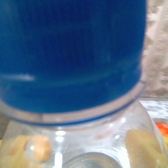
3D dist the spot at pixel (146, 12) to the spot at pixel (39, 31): 41 centimetres
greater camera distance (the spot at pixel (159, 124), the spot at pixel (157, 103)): The spot at pixel (157, 103)
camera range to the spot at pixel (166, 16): 45 centimetres
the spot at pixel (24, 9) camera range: 17 centimetres
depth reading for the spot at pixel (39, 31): 18 centimetres
